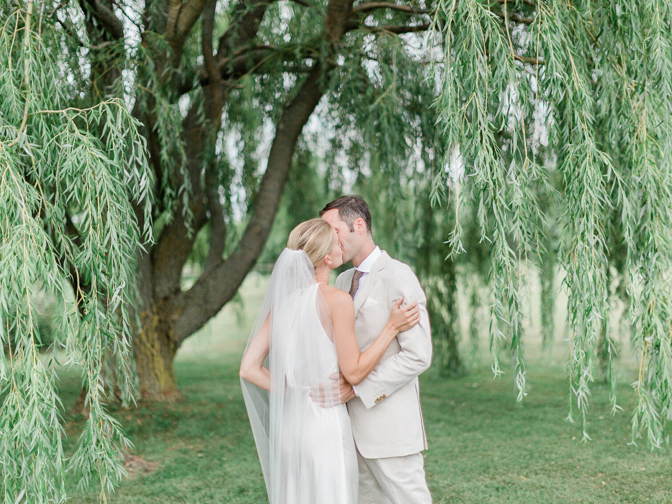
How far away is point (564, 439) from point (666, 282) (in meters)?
2.14

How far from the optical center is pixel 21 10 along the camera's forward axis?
2.69 m

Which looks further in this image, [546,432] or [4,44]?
[546,432]

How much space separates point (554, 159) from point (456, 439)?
244cm

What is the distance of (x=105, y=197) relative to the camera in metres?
2.34

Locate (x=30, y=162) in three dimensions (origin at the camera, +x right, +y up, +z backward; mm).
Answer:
(-1515, 446, -2720)

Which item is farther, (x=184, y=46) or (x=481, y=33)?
(x=184, y=46)

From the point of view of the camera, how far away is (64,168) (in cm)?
229

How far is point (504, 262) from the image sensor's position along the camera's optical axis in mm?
2431

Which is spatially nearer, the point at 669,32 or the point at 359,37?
the point at 669,32

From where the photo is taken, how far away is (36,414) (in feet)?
6.74

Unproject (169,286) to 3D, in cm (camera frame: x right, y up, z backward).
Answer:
(-162, -33, -533)

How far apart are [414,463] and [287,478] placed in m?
0.49

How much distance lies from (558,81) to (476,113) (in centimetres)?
42

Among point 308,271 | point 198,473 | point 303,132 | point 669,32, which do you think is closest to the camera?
point 308,271

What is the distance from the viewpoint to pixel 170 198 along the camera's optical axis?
4085 millimetres

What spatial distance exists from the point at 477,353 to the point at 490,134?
6.71m

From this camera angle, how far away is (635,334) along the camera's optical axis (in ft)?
8.81

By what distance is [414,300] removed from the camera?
205cm

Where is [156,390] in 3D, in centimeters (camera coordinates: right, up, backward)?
(-170, -131, -520)

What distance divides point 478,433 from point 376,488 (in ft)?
8.87

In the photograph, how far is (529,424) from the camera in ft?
16.1

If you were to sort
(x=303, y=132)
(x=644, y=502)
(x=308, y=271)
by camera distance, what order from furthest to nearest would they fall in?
(x=303, y=132)
(x=644, y=502)
(x=308, y=271)
